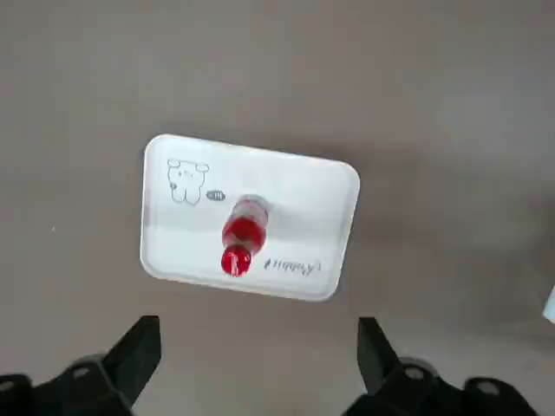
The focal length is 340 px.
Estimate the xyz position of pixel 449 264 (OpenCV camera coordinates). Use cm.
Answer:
(26.8, 8.2, 52.6)

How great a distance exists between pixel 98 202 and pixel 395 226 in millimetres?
450

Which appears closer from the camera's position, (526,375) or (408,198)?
(408,198)

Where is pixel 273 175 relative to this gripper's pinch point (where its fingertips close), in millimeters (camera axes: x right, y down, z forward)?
(0, -105, 331)

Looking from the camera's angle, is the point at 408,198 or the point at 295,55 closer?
the point at 295,55

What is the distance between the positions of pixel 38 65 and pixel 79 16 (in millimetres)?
88

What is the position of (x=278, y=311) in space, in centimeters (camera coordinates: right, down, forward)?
(0.0, 16.2, 55.0)

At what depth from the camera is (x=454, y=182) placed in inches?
19.30

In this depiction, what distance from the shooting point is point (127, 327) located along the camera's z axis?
56.1 centimetres

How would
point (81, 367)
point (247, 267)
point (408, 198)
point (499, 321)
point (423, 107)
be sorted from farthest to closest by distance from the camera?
point (499, 321), point (408, 198), point (423, 107), point (247, 267), point (81, 367)

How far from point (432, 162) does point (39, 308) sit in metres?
0.663

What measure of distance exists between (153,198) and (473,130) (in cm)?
47.2

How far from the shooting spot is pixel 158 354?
14.8cm

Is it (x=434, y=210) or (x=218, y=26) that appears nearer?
(x=218, y=26)

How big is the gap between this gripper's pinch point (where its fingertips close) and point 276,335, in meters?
0.435

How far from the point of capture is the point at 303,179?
0.487 meters

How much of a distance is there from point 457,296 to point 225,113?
0.461 meters

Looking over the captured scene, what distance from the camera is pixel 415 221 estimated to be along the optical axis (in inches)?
19.95

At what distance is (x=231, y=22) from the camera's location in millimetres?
436

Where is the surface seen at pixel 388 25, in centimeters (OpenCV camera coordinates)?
(14.3, -24.4, 43.5)

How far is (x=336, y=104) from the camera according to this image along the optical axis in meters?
0.462

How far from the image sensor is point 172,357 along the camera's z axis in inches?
22.69

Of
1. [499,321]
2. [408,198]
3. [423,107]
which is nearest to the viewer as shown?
[423,107]

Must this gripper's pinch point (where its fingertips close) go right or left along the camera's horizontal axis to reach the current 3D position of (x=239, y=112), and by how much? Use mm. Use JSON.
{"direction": "left", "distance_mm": 46}

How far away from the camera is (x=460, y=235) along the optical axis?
51.2 centimetres

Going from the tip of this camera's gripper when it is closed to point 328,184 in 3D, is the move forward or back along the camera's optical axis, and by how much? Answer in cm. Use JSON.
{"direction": "forward", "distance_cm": 33.2}

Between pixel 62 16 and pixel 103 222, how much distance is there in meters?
0.282
